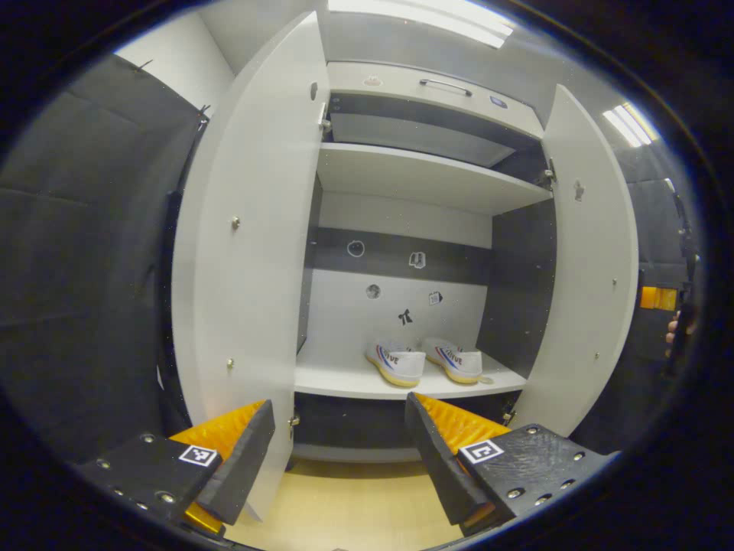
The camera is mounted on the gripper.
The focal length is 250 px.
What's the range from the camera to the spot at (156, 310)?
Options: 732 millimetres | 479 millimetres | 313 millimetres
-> 732 millimetres
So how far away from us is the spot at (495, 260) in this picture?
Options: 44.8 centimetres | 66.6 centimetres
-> 66.6 centimetres
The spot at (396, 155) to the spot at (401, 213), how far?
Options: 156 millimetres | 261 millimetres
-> 261 millimetres
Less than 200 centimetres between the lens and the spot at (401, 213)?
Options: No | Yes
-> Yes
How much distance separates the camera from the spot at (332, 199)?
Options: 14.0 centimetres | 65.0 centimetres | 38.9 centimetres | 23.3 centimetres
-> 65.0 centimetres
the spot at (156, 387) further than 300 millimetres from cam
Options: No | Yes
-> Yes
